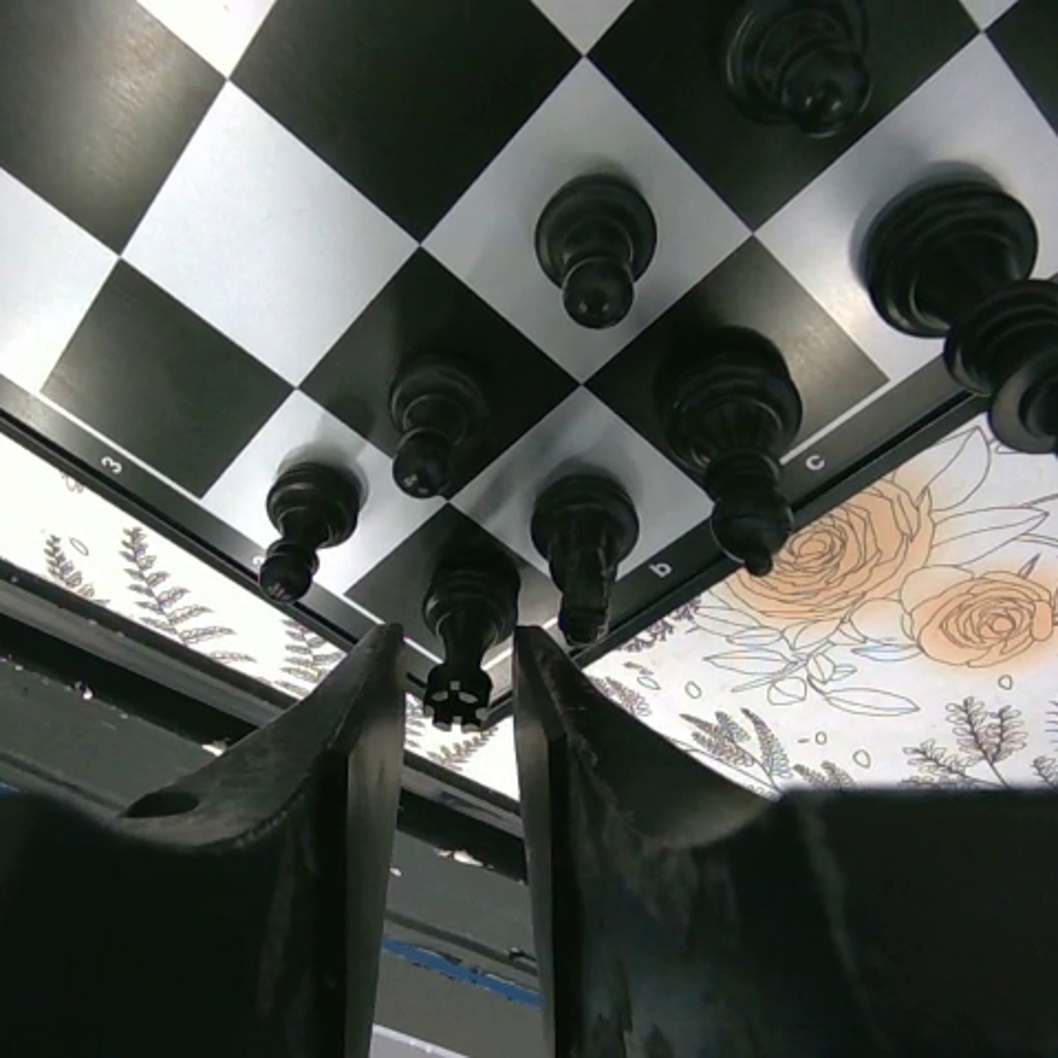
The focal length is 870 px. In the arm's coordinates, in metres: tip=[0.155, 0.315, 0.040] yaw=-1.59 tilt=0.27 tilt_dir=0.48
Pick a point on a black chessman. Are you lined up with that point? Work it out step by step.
Black chessman: at (470, 600)
Going straight down, the gripper lands at: (452, 650)
Gap right in the image: about 0.003 m
Gap up in the image: about 0.006 m
Image right, in the arm's axes = (cos(yaw), sin(yaw)) = (cos(-1.59), sin(-1.59)) = (-0.019, -1.000)
Image up, in the arm's axes = (-sin(yaw), cos(yaw)) = (1.000, -0.019)
Move = gap right * image right + gap up * image up = 0.003 * (-0.019, -1.000) + 0.006 * (1.000, -0.019) = (0.006, -0.003) m
Goal = tip + move = (0.155, 0.315) + (0.006, -0.003) = (0.161, 0.312) m
Distance to move = sqrt(0.006^2 + (-0.003)^2) = 0.007 m
Lined up (within 0.02 m)? 0.007 < 0.02, so yes
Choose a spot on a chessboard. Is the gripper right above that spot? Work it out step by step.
Chessboard: at (168, 232)
Going straight down, the gripper lands at: (452, 650)
Gap right in the image: about -0.041 m
Gap up in the image: about 0.067 m
Image right, in the arm's axes = (cos(yaw), sin(yaw)) = (cos(-1.59), sin(-1.59)) = (-0.019, -1.000)
Image up, in the arm's axes = (-sin(yaw), cos(yaw)) = (1.000, -0.019)
Move = gap right * image right + gap up * image up = -0.041 * (-0.019, -1.000) + 0.067 * (1.000, -0.019) = (0.068, 0.040) m
Goal = tip + move = (0.155, 0.315) + (0.068, 0.040) = (0.223, 0.355) m
Distance to move = sqrt(0.068^2 + 0.040^2) = 0.079 m
Lined up (within 0.02 m)? 0.079 >= 0.02, so no
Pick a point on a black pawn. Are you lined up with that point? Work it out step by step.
Black pawn: at (314, 497)
Going straight down, the gripper lands at: (452, 650)
Gap right in the image: about -0.023 m
Gap up in the image: about 0.025 m
Image right, in the arm's axes = (cos(yaw), sin(yaw)) = (cos(-1.59), sin(-1.59)) = (-0.019, -1.000)
Image up, in the arm's axes = (-sin(yaw), cos(yaw)) = (1.000, -0.019)
Move = gap right * image right + gap up * image up = -0.023 * (-0.019, -1.000) + 0.025 * (1.000, -0.019) = (0.025, 0.023) m
Goal = tip + move = (0.155, 0.315) + (0.025, 0.023) = (0.180, 0.338) m
Distance to move = sqrt(0.025^2 + 0.023^2) = 0.034 m
Lined up (within 0.02 m)? 0.034 >= 0.02, so no
